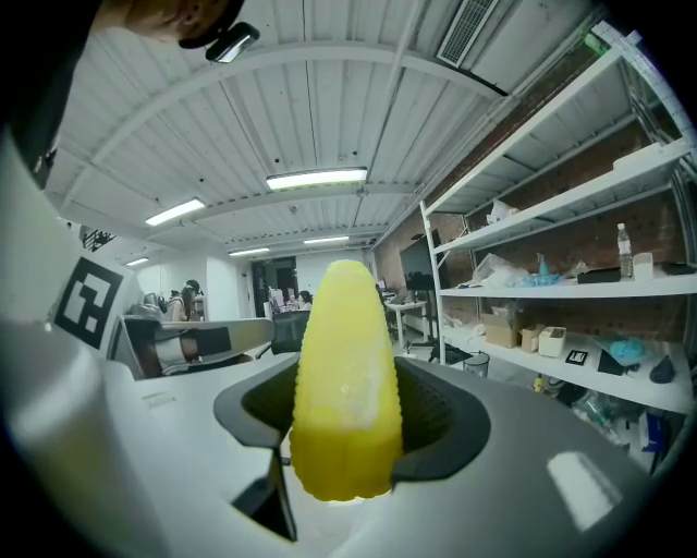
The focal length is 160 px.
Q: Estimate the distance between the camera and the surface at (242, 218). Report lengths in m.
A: 2.88 meters
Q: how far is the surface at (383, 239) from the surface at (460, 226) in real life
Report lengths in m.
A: 2.73 meters
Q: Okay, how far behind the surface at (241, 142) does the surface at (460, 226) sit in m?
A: 0.49 meters
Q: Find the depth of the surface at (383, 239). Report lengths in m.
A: 4.41 meters
